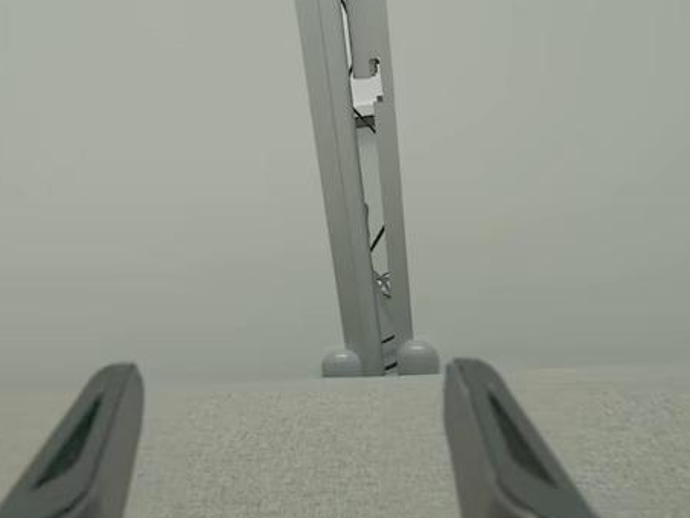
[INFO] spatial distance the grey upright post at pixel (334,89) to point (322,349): 0.24m
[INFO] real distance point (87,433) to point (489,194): 0.60m
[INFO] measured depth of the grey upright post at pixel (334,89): 0.65m
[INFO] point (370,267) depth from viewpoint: 0.70m
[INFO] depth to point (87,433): 0.09m
